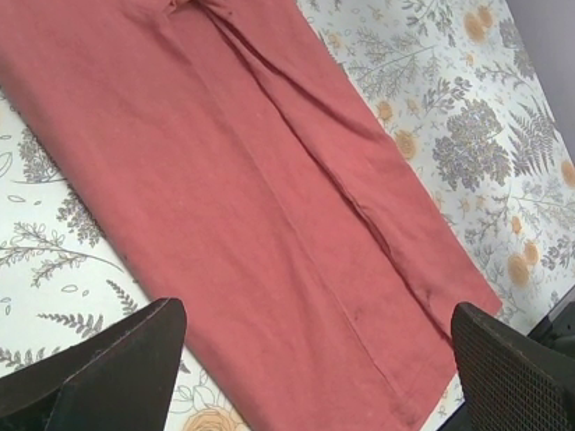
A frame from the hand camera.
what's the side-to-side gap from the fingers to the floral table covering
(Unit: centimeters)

That's 17.3 centimetres to the left.

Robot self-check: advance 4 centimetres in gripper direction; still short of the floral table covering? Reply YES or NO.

YES

